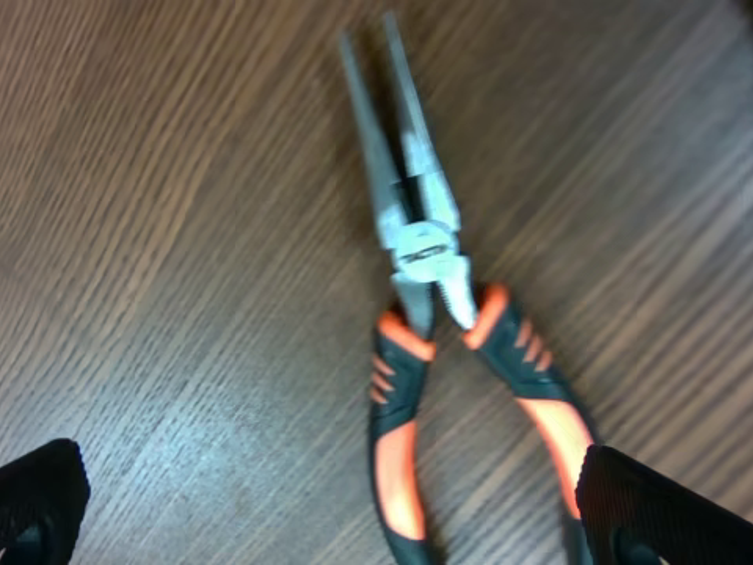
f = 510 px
What is the forward (approach-axis) distance from the jaw tips to the orange pliers?
Answer: Approximately 0.056 m
How far must I translate sideways so my jaws align with the orange pliers?
Answer: Right 0.022 m
Vertical offset of the orange pliers w.r.t. gripper axis, tool frame.
Answer: Up 0.031 m
